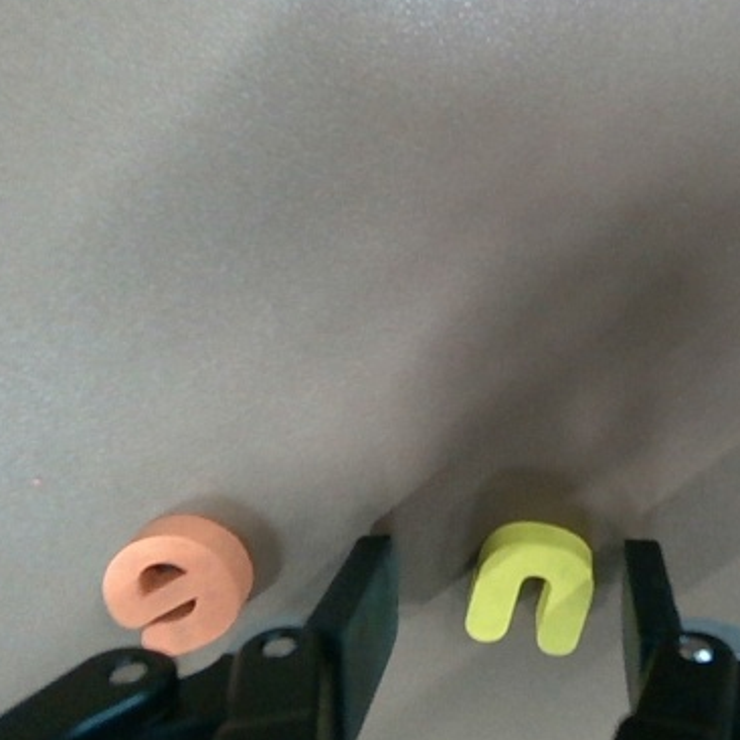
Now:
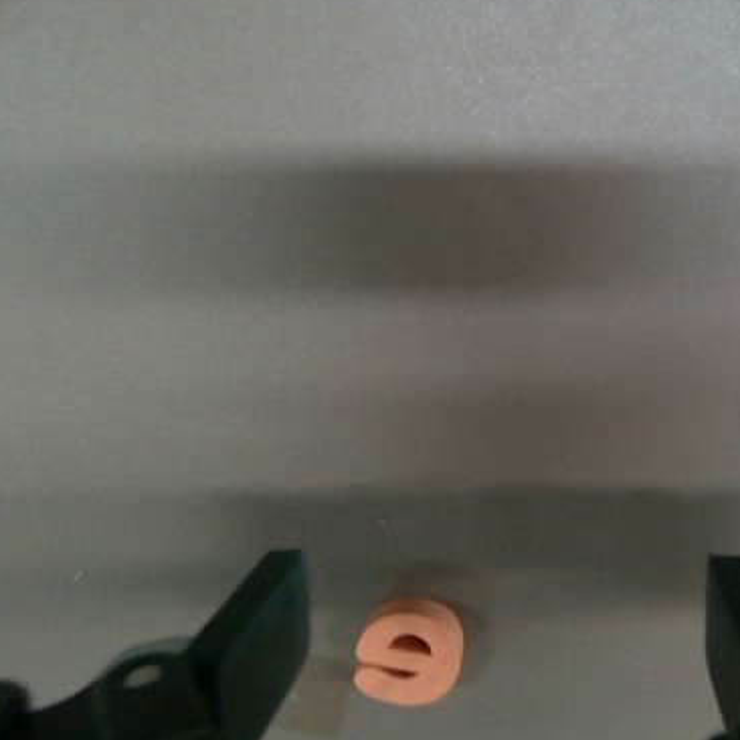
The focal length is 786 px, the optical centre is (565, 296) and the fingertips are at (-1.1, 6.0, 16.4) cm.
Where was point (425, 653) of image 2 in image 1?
[193, 583]
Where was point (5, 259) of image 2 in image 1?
out of view
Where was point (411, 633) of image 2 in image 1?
[167, 562]
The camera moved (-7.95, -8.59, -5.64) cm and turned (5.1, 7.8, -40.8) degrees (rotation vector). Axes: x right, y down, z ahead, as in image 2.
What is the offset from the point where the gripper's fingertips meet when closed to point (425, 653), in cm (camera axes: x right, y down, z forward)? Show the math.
Match in image 1: (193, 583)
Lens distortion: small
Without the rotation = (193, 583) rotated by (-5.1, -7.8, 40.8) degrees = (-88, 296)
Parallax in x = -88 − 425 = -513 px
Pixels from centre = -88 − 565 = -653 px
Depth = (focal length × move right − pixels from centre × move ahead) / parallax = (786 × (-7.95) − (-653) × (-5.64)) / (-513) = (-6248.7 − 3682.92) / (-513) = -9931.62 / (-513) = 19.4 cm
Right of the camera = (x − centre x) × depth / focal length = (425 − 565) × 19.4 / 786 = -3.5 cm
Down from the camera = (y − centre y) × depth / focal length = (653 − 296) × 19.4 / 786 = 8.8 cm
From the fingertips = (right, down, depth) − fingertips = (-3.5, 8.8, 19.4) − (-1.1, 6.0, 16.4) = (-2.4, 2.8, 3.0) cm
Between the fingers? no
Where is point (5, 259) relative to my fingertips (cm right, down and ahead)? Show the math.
Match in image 1: out of view, so can't triangulate
Depth by eye ≈ 17.4 cm
Right of the camera ≈ -12.6 cm
Down from the camera ≈ -0.8 cm
From the fingertips = (right, down, depth) − fingertips = (-12.6, -0.8, 17.4) − (-1.1, 6.0, 16.4) = (-11.5, -6.8, 1.0) cm
Between the fingers? no
